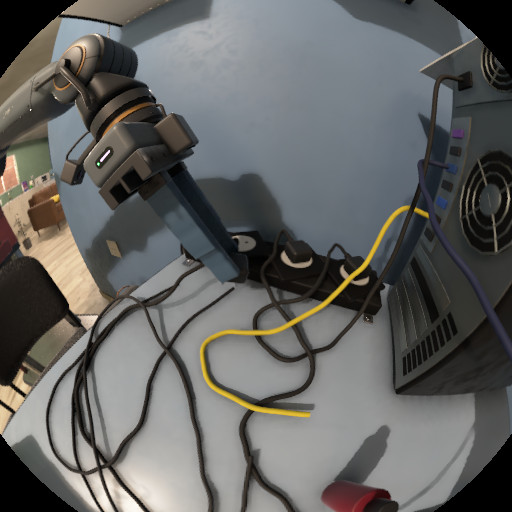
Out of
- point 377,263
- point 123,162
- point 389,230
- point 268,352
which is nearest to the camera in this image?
point 123,162

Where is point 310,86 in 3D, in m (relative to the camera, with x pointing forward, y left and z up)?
(0.256, -0.109, 0.340)

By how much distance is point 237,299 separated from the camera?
267mm

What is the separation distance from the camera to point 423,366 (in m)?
0.108

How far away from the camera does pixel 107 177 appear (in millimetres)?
93

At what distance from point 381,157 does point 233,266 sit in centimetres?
38.3

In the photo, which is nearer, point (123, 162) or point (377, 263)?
point (123, 162)

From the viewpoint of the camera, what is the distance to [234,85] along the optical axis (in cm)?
28.3

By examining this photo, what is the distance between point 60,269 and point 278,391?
243.9 cm

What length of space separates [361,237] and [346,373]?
1.137 feet

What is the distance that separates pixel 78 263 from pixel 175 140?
2.223m

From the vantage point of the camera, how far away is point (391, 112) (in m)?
0.235

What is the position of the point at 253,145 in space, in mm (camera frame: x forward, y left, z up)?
(361, 5, 241)

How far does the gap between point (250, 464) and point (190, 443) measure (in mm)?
60

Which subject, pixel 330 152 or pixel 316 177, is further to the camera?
pixel 316 177

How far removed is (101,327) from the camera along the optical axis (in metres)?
0.195

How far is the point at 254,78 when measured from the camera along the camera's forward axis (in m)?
0.268

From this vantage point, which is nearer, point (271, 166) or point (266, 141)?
point (266, 141)

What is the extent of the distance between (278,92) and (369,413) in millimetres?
536

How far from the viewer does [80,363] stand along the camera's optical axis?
13.8cm

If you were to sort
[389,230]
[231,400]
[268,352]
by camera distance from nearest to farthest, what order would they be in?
1. [231,400]
2. [268,352]
3. [389,230]

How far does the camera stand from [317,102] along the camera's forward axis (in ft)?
0.900

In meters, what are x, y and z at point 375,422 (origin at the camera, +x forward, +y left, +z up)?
(0.116, -0.131, -0.182)
